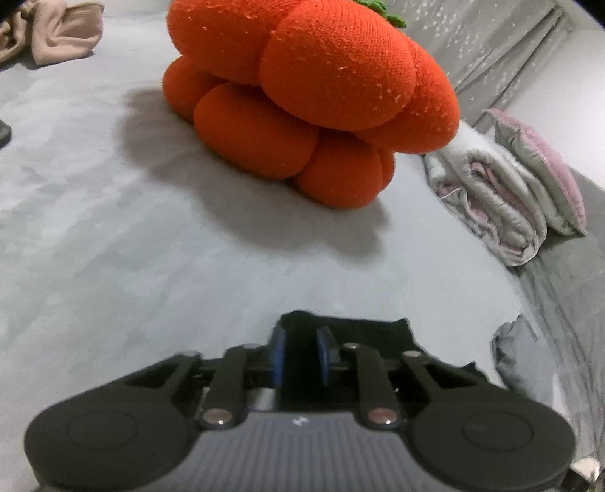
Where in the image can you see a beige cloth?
(56, 34)

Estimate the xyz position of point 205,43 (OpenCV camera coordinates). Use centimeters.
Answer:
(-7.3, -17.0, 15.5)

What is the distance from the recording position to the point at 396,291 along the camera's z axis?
0.310 metres

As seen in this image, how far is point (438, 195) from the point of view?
0.824m

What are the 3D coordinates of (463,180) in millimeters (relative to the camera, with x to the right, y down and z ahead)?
(507, -275, 757)

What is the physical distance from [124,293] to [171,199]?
95mm

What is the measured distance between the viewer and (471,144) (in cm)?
73.0

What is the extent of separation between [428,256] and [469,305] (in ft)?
0.367

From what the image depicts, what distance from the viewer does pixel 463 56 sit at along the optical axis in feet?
4.679

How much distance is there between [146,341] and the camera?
13.4cm

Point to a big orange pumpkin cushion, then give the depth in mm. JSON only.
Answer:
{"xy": [302, 94], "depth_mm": 181}

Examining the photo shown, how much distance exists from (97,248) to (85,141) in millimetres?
129

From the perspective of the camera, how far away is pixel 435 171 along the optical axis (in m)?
0.863

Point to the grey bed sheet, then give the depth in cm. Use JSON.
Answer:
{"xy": [113, 246], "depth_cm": 15.3}

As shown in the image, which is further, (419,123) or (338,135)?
(338,135)

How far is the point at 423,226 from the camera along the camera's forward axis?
52.3 centimetres

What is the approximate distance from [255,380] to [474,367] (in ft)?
1.026

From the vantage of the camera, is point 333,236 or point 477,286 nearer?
point 333,236

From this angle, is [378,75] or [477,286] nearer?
[378,75]

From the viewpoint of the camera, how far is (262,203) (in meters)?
0.270
